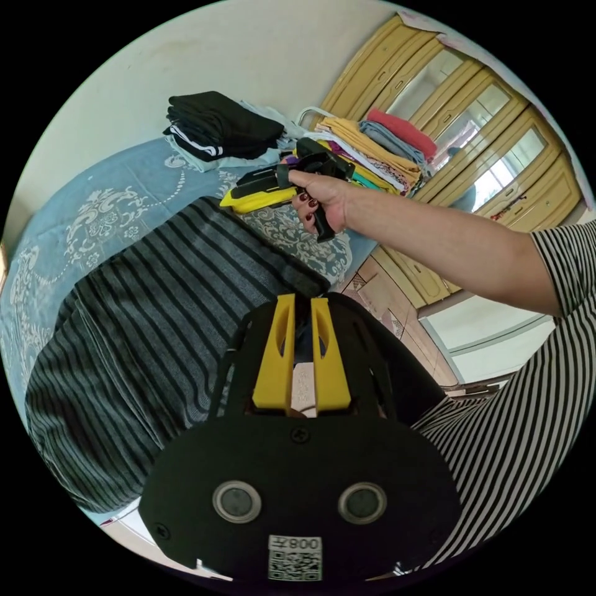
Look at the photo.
Which is closer: the point at (x=252, y=362), the point at (x=231, y=168)? Answer: The point at (x=252, y=362).
Please give distance of the point at (x=381, y=446) from the point at (x=323, y=197). Answer: ~26.4 cm.
Estimate how far from the lens the point at (x=381, y=446) is. Answer: ~4.2 cm.
How far into the scene is the point at (x=281, y=238), counting from the camera? Answer: ~45.3 cm.
